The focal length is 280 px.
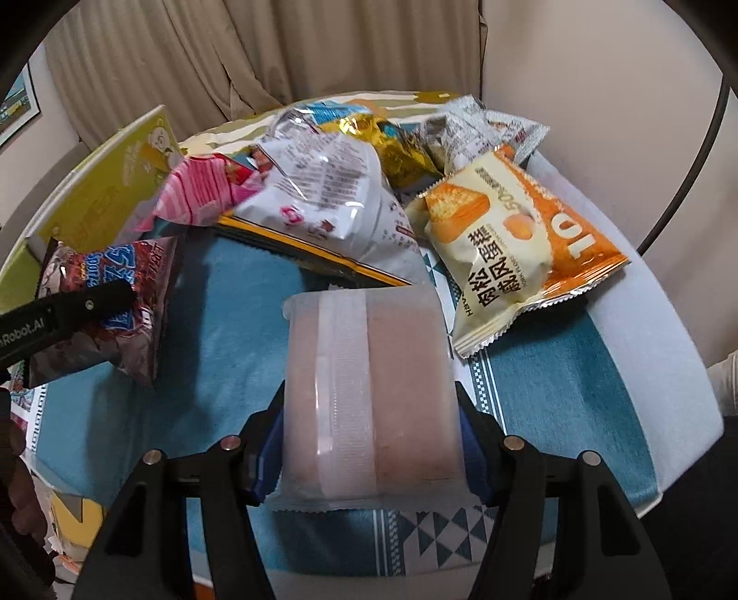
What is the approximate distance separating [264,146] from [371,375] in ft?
0.523

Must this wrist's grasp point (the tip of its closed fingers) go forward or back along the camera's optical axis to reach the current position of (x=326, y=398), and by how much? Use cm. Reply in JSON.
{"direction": "back", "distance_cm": 3.7}

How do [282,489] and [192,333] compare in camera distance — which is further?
[192,333]

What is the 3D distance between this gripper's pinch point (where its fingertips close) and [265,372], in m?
0.064

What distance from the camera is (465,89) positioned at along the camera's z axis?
0.936 m

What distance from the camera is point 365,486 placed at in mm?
78

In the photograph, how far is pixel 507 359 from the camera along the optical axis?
0.445 feet

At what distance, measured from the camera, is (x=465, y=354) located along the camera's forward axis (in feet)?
0.439

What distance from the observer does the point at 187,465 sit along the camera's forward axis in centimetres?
6.3

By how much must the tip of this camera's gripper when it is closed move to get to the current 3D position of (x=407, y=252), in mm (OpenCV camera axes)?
(19, -69, 15)

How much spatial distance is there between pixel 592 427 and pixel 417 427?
0.340ft

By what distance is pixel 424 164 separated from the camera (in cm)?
20.2

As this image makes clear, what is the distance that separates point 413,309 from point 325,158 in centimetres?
9.0

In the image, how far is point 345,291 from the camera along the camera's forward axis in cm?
11.8

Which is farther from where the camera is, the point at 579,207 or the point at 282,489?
the point at 579,207

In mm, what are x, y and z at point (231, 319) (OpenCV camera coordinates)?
(-92, 3, 172)

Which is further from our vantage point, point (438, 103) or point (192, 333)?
point (438, 103)

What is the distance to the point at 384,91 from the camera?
977mm

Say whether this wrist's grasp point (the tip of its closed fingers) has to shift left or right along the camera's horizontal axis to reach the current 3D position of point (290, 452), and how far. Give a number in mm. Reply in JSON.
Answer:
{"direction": "left", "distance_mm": 27}

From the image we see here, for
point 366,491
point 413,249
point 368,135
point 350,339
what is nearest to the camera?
point 366,491

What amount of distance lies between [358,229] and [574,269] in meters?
0.105

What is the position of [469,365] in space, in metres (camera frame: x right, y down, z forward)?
(0.052, 0.026, 0.139)

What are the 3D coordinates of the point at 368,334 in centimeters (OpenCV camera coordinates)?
(0.0, 0.7, 10.6)

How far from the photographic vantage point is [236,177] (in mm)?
197

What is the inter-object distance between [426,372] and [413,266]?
0.067 m

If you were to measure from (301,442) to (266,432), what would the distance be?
0.013 m

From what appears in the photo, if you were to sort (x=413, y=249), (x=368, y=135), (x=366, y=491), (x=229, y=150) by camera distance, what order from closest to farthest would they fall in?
(x=366, y=491)
(x=413, y=249)
(x=368, y=135)
(x=229, y=150)
